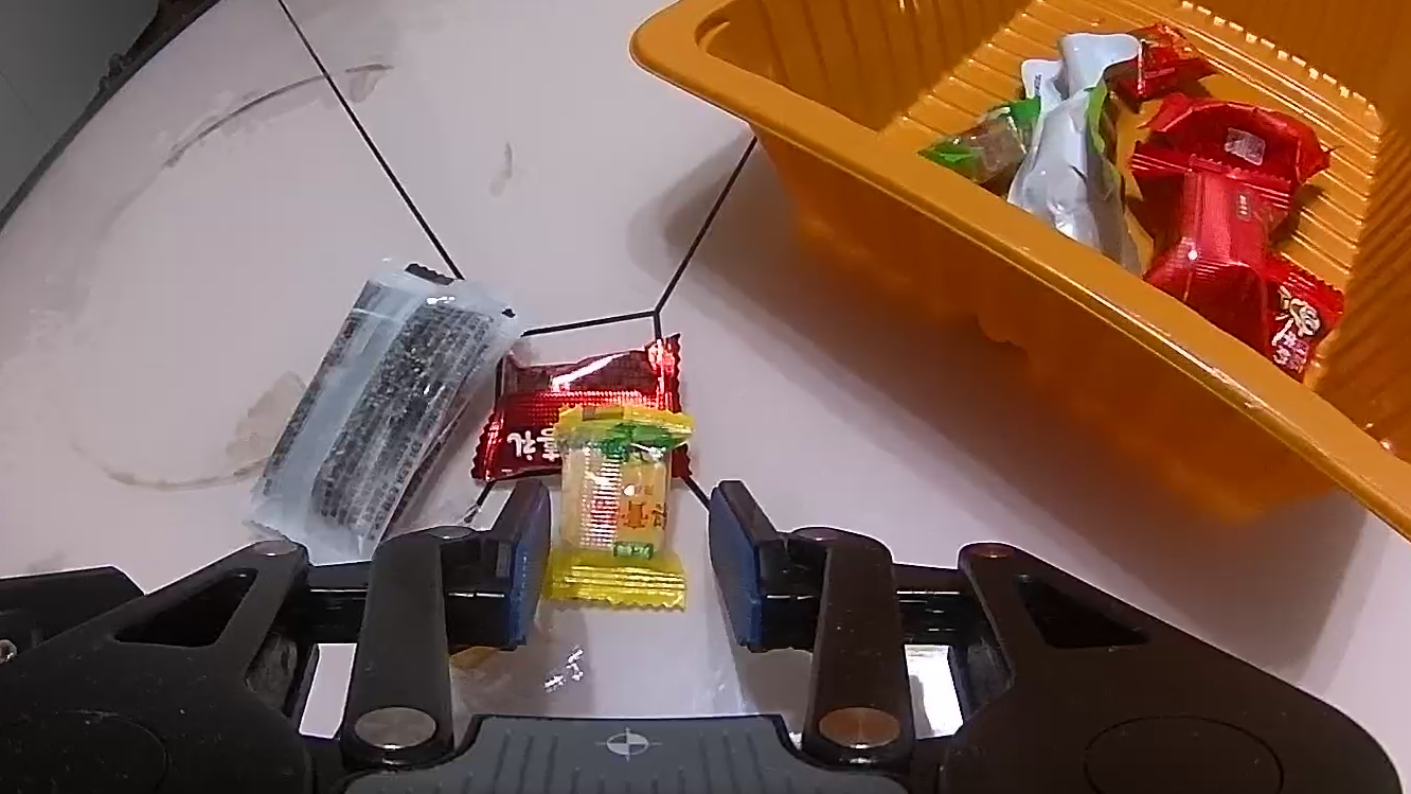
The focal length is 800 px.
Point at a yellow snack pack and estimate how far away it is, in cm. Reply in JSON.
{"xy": [613, 506], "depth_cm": 16.7}
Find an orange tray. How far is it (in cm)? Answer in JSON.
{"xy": [890, 23], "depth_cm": 22.9}
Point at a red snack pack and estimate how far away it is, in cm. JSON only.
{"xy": [519, 444], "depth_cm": 18.8}
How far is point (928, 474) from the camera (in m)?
0.174
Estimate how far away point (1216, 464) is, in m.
0.135
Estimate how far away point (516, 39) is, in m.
0.327
